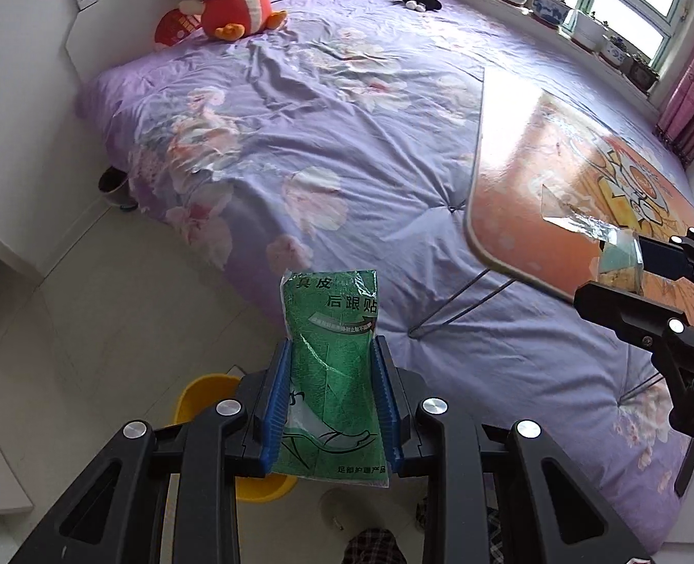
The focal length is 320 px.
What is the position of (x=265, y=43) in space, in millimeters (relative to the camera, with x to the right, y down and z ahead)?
(-240, -726, 738)

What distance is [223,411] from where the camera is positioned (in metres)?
0.07

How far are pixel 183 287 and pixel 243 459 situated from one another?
1004 millimetres

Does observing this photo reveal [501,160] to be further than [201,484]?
Yes

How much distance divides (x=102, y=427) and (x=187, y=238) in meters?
0.75

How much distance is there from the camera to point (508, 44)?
1048 mm

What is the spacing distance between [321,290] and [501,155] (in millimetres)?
217

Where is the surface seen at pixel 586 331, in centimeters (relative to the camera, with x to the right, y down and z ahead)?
(44.1, 9.5, 45.2)

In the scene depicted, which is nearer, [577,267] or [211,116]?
[577,267]

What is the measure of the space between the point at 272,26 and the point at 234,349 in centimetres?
105.0

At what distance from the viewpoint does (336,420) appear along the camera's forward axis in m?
0.11

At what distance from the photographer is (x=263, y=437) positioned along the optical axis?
72 millimetres

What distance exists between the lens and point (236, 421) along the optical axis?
0.240ft

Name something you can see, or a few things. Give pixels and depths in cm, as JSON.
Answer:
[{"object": "green plastic packet", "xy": [331, 358], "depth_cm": 11.7}, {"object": "purple flowered cover", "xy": [334, 137], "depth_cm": 57.4}, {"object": "yellow bin", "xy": [203, 396], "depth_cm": 50.5}]

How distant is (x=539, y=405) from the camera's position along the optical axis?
0.38 meters

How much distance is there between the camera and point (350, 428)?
10.9 centimetres

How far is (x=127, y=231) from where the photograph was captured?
1.00 metres

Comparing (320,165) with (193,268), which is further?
(193,268)
